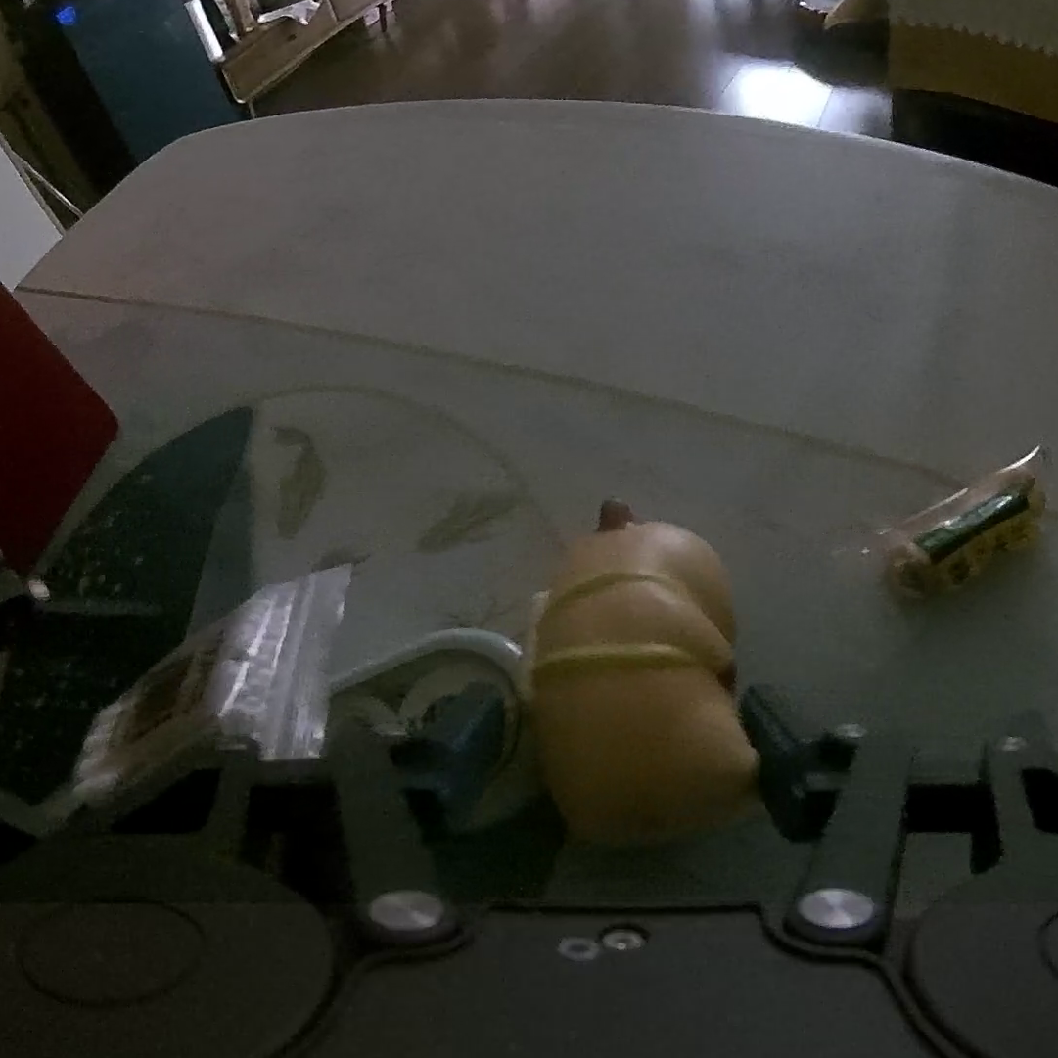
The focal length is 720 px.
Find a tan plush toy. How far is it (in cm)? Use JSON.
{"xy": [648, 757], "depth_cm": 11.5}
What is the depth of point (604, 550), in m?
0.140
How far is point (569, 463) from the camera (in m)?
0.204
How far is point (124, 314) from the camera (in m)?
0.310
